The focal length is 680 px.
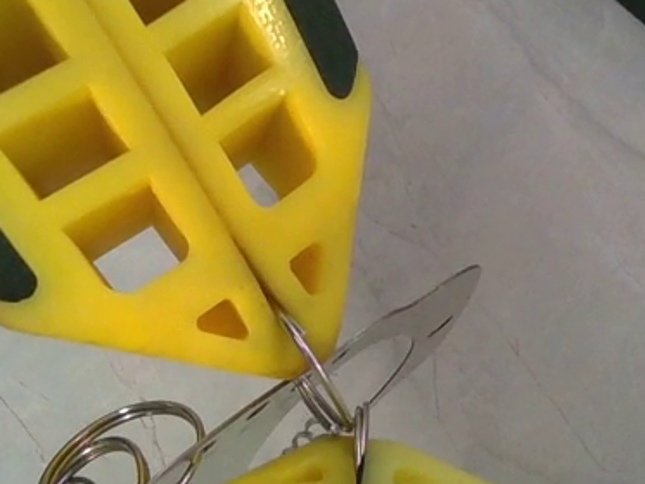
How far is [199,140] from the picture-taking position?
0.248 ft

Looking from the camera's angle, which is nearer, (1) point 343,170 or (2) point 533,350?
(1) point 343,170

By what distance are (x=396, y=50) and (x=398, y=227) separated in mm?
117

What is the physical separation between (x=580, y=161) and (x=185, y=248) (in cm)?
33.2

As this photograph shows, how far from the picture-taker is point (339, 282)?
87mm

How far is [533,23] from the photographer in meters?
0.416

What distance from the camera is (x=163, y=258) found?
30.3 cm

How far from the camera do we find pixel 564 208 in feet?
1.155

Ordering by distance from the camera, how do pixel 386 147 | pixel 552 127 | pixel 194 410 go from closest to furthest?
pixel 194 410
pixel 386 147
pixel 552 127

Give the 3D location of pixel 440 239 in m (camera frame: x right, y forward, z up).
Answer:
(0.058, 0.331, 0.001)

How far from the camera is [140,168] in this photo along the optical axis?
73mm

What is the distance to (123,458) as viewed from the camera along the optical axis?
0.265 meters

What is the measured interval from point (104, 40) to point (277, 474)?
0.052 m

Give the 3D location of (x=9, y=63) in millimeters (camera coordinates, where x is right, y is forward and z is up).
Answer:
(-35, 76, 20)

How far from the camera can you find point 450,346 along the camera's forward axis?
1.002 feet

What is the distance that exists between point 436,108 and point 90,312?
320 mm

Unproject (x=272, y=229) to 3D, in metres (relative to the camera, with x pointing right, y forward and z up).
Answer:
(-0.006, 0.081, 0.002)

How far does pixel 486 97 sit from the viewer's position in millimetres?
380

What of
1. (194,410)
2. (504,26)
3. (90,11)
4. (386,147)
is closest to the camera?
(90,11)

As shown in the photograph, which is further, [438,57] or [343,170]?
[438,57]
